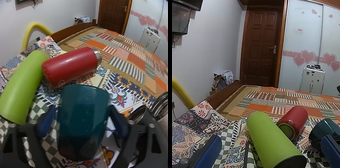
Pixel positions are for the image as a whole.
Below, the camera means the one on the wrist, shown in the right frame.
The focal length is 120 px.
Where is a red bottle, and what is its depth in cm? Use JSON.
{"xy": [294, 125], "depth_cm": 25.6}
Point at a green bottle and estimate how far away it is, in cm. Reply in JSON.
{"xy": [275, 147], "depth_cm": 16.9}
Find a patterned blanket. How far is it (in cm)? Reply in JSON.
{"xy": [180, 138], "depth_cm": 29.6}
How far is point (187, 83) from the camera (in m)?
1.125
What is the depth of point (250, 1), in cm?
199.4
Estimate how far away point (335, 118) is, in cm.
82.7
